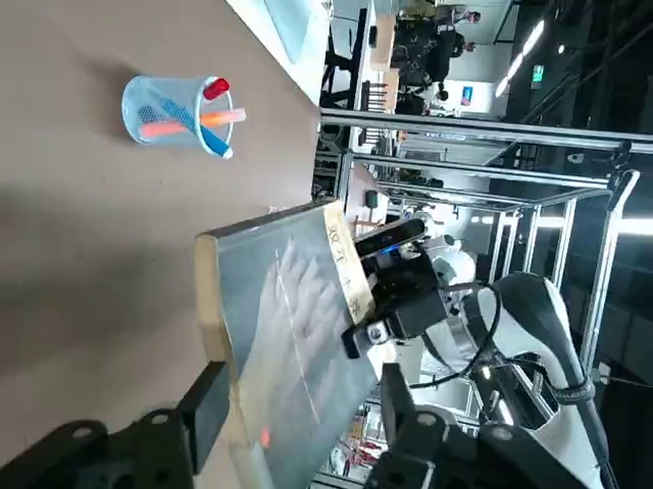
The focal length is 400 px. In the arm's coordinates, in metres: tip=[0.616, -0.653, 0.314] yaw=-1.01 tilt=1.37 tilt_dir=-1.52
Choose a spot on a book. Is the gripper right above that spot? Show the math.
Book: at (280, 277)
Where the gripper would land: left of the image
Gap right in the image ~ 0.066 m
Gap up in the image ~ -0.010 m
Image right, in the arm's axes = (cos(yaw), sin(yaw)) = (cos(-1.01), sin(-1.01)) = (0.532, -0.847)
Image up, in the arm's axes = (-sin(yaw), cos(yaw)) = (0.847, 0.532)
Move = gap right * image right + gap up * image up = 0.066 * (0.532, -0.847) + (-0.010) * (0.847, 0.532) = (0.027, -0.061) m
Goal = tip + move = (0.616, -0.653) + (0.027, -0.061) = (0.643, -0.714) m
Distance to move = sqrt(0.027**2 + (-0.061)**2) = 0.067 m
Lined up (within 0.02 m)? 0.067 >= 0.02, so no
